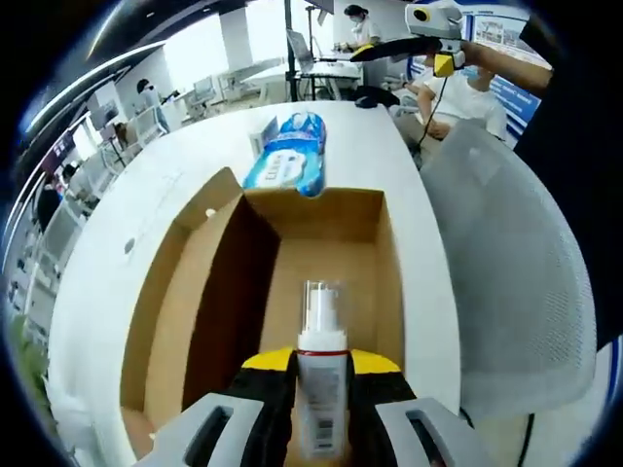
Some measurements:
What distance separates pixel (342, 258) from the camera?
Approx. 0.262 m
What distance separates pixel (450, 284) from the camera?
Approx. 0.234 m
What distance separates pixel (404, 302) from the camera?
Approx. 0.228 m
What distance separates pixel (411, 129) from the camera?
Approx. 0.885 m
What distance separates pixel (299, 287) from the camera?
Approx. 0.244 m
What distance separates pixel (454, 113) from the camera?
Approx. 0.698 m
